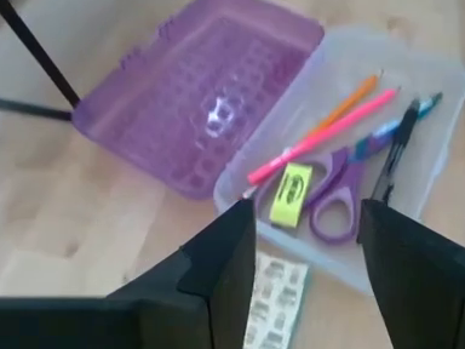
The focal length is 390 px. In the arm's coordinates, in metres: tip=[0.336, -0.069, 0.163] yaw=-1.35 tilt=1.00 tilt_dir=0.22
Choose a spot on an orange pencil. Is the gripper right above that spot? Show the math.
Orange pencil: at (348, 103)
Going straight down, the gripper lands at: (292, 342)
Gap right in the picture ≈ 0.055 m
Gap up in the picture ≈ 0.193 m
Picture right, in the arm's axes = (cos(yaw), sin(yaw)) = (cos(-1.35), sin(-1.35)) = (0.219, -0.976)
Picture up, in the arm's axes = (-sin(yaw), cos(yaw)) = (0.976, 0.219)
Move = gap right × picture right + gap up × picture up = 0.055 × (0.219, -0.976) + 0.193 × (0.976, 0.219) = (0.200, -0.011) m
Target = tip + move = (0.336, -0.069) + (0.200, -0.011) = (0.536, -0.080) m
Length of the move = √(0.200² + (-0.011)²) = 0.200 m
Lined up (within 0.02 m)? 0.200 ≥ 0.02, so no
